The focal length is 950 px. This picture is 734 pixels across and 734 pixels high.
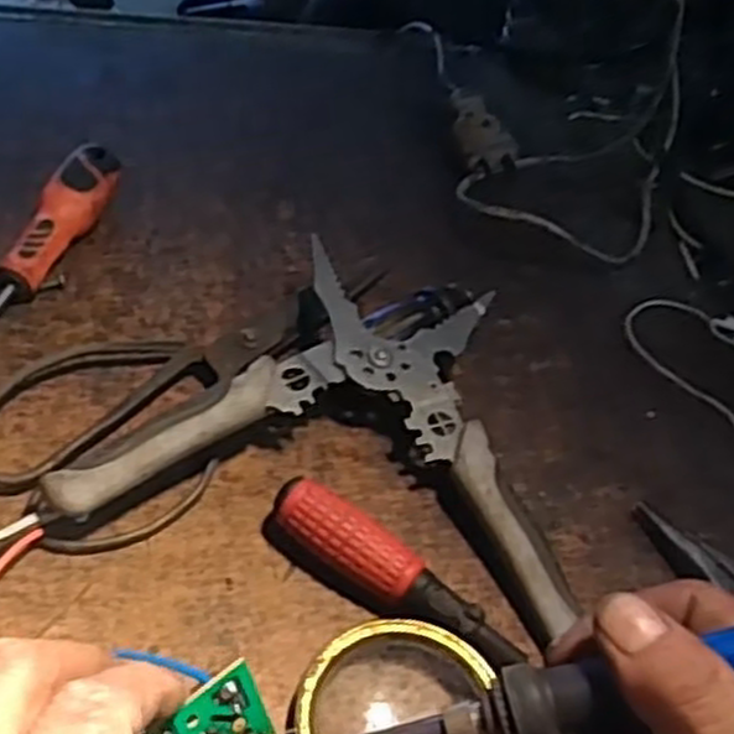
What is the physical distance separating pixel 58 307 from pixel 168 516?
0.401ft

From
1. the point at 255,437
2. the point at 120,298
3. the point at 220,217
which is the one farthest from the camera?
the point at 220,217

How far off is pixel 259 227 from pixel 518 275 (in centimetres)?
13.1

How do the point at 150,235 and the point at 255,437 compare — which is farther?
the point at 150,235

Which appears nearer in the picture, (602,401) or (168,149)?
(602,401)

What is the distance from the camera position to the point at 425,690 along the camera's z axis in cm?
32.3

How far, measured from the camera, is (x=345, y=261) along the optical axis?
0.46m

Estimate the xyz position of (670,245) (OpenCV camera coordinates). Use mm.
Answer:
(160, -64, 520)

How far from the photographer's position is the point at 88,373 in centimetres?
39.6

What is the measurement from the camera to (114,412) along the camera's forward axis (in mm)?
379

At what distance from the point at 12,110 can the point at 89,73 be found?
5.7 cm

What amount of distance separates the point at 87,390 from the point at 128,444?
0.06 metres

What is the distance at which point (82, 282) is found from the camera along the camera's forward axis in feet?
1.42

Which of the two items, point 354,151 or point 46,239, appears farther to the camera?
point 354,151

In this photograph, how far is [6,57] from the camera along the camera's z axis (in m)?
0.55

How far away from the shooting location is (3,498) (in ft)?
1.15

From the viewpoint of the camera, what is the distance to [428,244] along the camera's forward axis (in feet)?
1.59

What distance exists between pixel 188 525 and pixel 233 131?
0.27 meters

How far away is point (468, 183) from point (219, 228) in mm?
139

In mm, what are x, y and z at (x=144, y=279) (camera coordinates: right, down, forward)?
(-104, -41, 439)

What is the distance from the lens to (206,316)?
1.414ft

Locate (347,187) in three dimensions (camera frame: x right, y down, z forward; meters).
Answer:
(-0.011, -0.096, 0.516)

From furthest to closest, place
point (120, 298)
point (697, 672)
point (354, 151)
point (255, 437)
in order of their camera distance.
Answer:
point (354, 151)
point (120, 298)
point (255, 437)
point (697, 672)
